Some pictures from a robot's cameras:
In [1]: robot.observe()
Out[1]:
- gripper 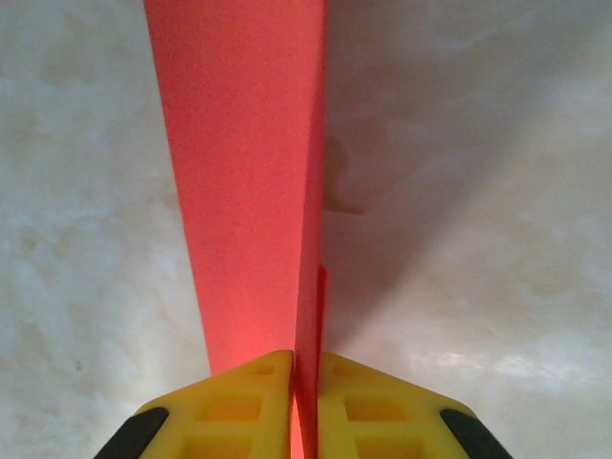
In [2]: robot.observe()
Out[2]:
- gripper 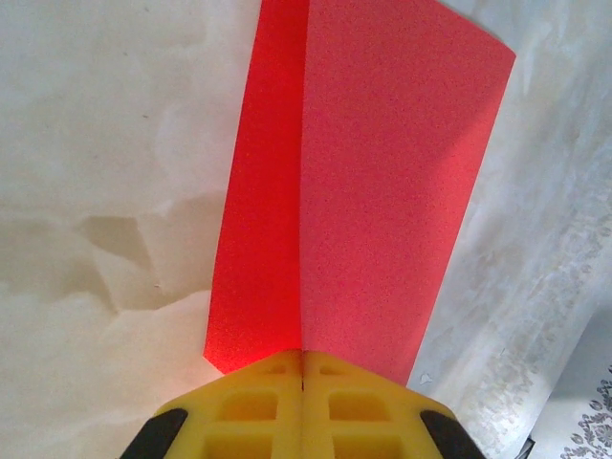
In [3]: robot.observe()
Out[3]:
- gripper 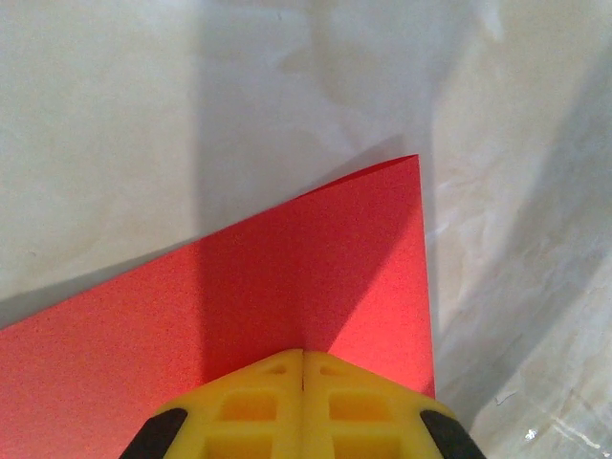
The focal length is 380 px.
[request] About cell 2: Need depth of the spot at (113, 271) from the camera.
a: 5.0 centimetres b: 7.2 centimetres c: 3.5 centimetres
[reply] b
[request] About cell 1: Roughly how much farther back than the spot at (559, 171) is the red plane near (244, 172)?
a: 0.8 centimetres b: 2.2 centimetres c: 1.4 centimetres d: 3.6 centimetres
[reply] d
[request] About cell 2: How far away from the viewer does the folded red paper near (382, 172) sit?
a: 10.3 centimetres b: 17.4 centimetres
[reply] a
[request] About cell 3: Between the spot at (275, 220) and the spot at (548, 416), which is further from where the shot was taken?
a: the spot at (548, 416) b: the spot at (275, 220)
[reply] a
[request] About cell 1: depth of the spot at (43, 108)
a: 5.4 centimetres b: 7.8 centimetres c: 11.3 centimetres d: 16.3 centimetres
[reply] d
